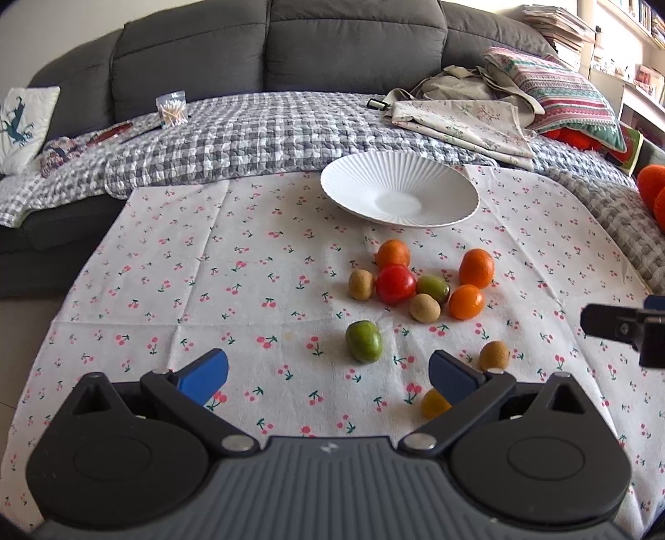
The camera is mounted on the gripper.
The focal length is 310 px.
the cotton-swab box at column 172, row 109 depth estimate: 56.3 cm
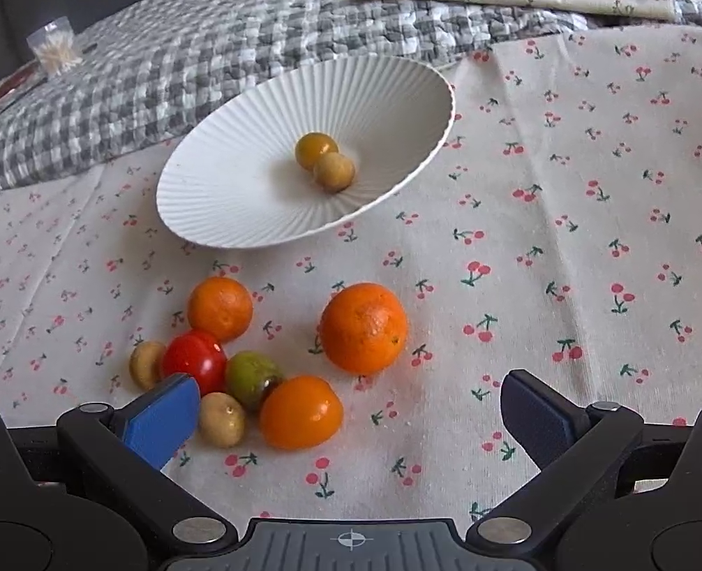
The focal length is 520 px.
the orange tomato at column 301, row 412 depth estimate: 22.3 cm
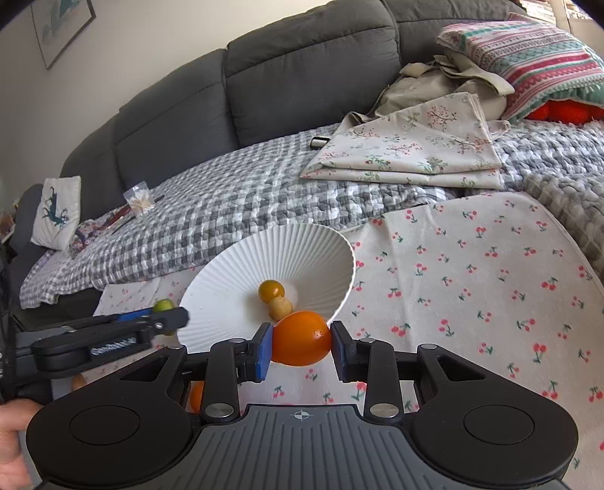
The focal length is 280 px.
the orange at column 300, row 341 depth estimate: 12.8 cm
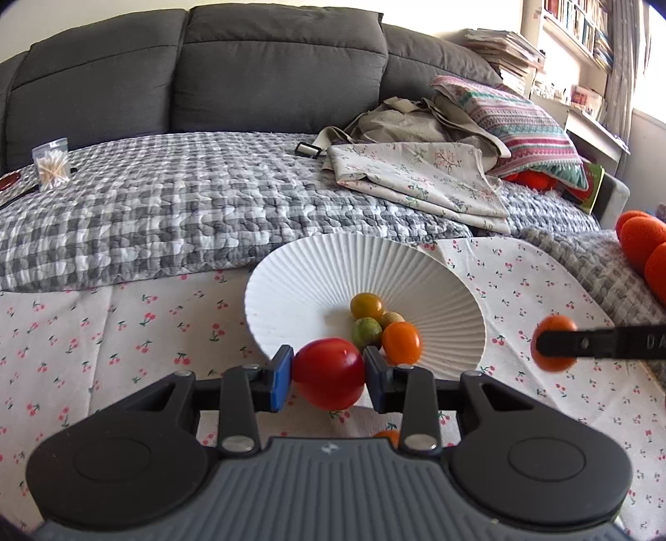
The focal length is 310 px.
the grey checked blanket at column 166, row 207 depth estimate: 32.3 cm
